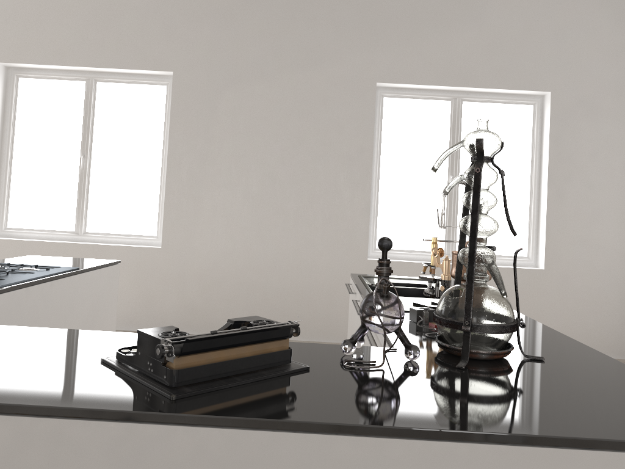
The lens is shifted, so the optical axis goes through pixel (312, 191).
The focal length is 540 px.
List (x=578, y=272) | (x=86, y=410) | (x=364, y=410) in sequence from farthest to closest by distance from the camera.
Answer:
(x=578, y=272) > (x=364, y=410) > (x=86, y=410)

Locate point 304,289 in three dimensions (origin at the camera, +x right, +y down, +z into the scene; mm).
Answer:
(-75, 966, 5331)

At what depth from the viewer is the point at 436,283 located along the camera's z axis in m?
2.22

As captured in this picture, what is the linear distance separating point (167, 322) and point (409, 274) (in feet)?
7.98

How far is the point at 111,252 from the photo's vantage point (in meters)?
5.36

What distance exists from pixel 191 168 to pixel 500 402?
4621 millimetres

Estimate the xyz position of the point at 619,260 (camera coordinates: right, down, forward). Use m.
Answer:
(3.03, 0.68, 5.32)

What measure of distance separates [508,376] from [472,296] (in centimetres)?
21

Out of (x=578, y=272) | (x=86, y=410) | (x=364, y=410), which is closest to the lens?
(x=86, y=410)

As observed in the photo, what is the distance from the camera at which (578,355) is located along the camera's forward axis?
1.54 metres

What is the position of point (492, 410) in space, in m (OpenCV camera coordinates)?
(0.35, 0.43, 1.05)

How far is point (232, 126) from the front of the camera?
17.7 feet

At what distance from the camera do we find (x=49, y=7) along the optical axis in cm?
547

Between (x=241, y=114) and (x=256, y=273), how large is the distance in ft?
5.22

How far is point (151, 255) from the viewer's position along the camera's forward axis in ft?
17.6

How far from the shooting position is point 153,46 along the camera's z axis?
17.9ft

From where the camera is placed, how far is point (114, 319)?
11.0ft

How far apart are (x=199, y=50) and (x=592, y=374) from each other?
191 inches

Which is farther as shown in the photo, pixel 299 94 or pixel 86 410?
pixel 299 94

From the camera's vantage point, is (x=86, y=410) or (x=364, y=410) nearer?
(x=86, y=410)

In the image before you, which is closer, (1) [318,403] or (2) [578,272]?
(1) [318,403]

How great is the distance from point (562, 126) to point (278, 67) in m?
2.90

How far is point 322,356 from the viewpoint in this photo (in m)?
1.38
